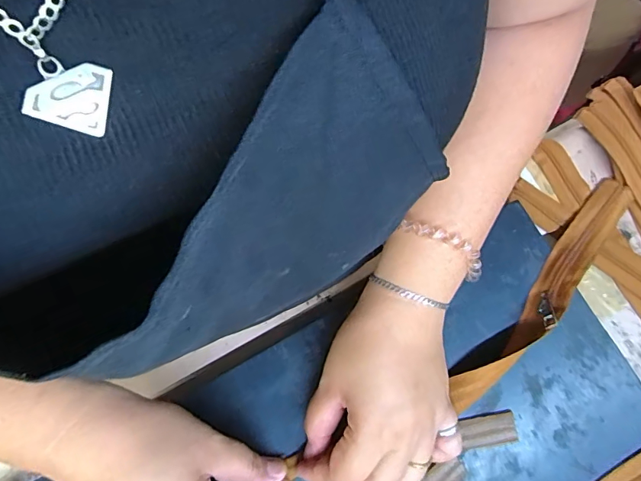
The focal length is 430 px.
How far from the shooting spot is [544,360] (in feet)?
1.027

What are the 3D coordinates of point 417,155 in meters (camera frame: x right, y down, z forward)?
(0.041, -0.035, 0.177)

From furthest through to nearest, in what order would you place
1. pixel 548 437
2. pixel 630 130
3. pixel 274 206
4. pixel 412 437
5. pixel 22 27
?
pixel 630 130 > pixel 548 437 > pixel 412 437 > pixel 274 206 > pixel 22 27

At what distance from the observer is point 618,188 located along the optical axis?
0.352 metres

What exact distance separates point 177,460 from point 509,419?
0.733 feet

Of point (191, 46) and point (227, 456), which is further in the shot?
point (227, 456)

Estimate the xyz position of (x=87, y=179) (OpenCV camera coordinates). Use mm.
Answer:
(-69, -18, 140)

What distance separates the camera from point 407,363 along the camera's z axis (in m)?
0.264

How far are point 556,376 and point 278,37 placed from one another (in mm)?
308

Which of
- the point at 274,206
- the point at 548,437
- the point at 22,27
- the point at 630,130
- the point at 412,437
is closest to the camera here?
the point at 22,27

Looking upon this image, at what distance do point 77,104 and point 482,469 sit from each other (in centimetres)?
32.3

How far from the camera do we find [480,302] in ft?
1.062

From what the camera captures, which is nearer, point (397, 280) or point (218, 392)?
point (397, 280)

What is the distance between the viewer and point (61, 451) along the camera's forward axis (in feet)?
0.809

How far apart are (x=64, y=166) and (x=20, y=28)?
1.46 inches

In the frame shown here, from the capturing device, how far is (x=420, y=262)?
0.875 feet

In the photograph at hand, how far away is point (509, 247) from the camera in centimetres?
33.0

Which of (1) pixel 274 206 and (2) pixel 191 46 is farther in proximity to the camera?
(1) pixel 274 206

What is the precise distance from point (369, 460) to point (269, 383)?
0.315 ft

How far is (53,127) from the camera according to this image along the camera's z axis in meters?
0.135

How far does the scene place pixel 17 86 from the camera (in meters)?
0.130

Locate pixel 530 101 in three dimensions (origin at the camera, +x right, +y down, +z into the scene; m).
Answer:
(0.128, -0.084, 0.248)

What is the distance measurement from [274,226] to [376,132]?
0.054 m
